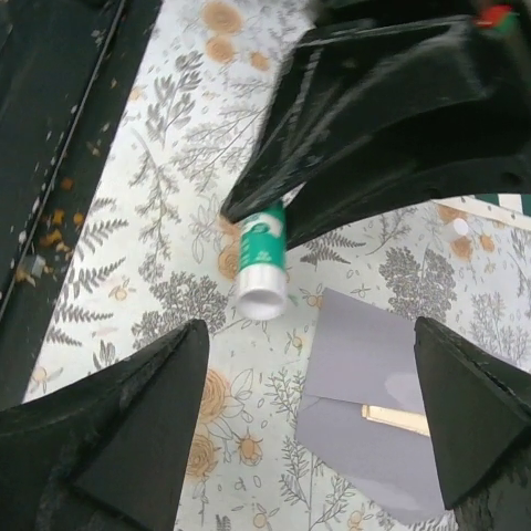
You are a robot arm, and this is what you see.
<question>Depth estimate for the glue stick @ (260, 281), please.
1: 18 centimetres
2: 134 centimetres
3: 35 centimetres
4: 68 centimetres</question>
<answer>1</answer>
<question>For a 3.6 centimetres opening, is the glue stick @ (260, 281) narrow enough?
1: No
2: Yes</question>
<answer>2</answer>
<question>How far does the pale lavender envelope lie from the point of view of this shot?
1: 40 centimetres
2: 71 centimetres
3: 221 centimetres
4: 126 centimetres</question>
<answer>1</answer>
<question>How long is the glue stick @ (260, 281) from one end to the other?
1: 5 centimetres
2: 3 centimetres
3: 2 centimetres</question>
<answer>1</answer>
